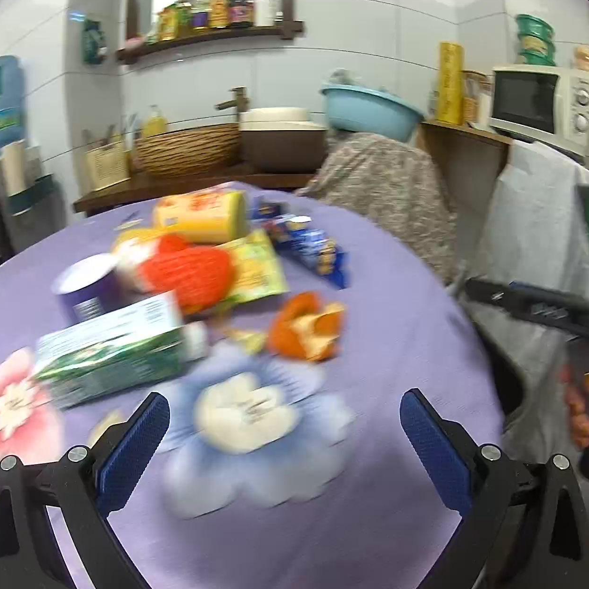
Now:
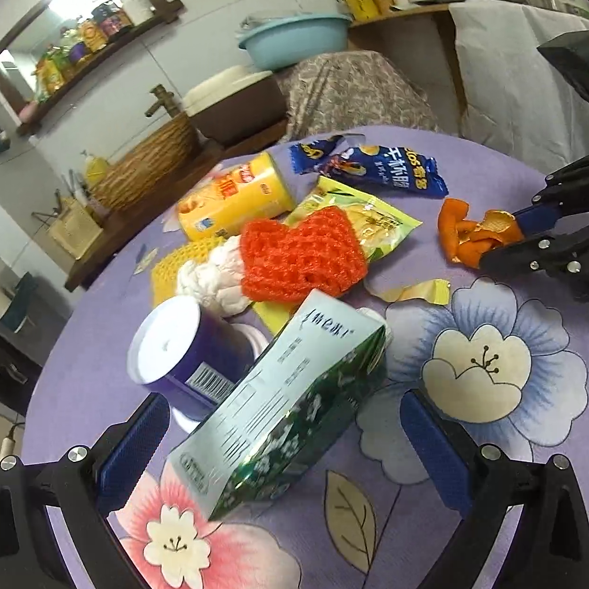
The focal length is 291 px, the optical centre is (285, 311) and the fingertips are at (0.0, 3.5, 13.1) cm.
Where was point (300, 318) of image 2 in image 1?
[147, 301]
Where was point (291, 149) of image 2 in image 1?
[255, 199]
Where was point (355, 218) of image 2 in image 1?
[251, 269]
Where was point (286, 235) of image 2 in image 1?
[180, 250]
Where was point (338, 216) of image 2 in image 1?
[222, 255]
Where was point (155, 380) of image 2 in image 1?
[59, 294]
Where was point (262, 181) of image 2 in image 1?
[222, 212]
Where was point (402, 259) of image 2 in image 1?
[266, 314]
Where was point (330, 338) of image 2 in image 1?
[148, 319]
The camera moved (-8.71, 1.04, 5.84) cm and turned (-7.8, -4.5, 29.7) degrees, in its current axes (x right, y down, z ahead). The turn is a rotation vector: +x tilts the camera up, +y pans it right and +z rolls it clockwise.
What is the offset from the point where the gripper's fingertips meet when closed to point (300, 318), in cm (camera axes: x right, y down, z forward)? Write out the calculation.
Same point in image 1: (147, 301)
Lens distortion: too large to triangulate
Estimated depth ≈ 13.7 cm
Right of the camera = (x - centre x) · depth / focal length = (300 - 285) · 13.7 / 291 = 0.7 cm
Down from the camera = (y - centre y) · depth / focal length = (318 - 311) · 13.7 / 291 = 0.3 cm
Offset = (right, down, depth) - fingertips = (0.7, 0.3, 13.7) - (0.0, 3.5, 13.1) = (0.7, -3.2, 0.6) cm
If I closed now, would that point be between the fingertips? no
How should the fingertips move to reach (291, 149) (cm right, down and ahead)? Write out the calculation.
Same point in image 1: (255, 199)
Lens distortion: too large to triangulate
Estimated depth ≈ 24.1 cm
Right of the camera ≈ 0.6 cm
Down from the camera ≈ -15.1 cm
Offset = (right, down, depth) - fingertips = (0.6, -15.1, 24.1) - (0.0, 3.5, 13.1) = (0.6, -18.6, 11.0) cm
If I closed now, would that point be between the fingertips? no
